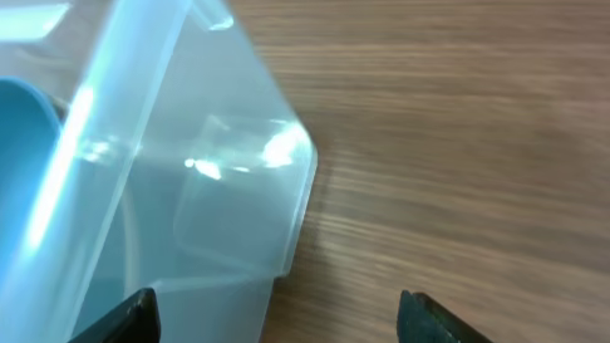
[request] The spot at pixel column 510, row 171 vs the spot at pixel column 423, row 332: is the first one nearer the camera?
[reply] no
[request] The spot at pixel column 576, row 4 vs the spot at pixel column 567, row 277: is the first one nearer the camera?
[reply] no
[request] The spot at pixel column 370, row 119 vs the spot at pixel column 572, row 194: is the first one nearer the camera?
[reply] no
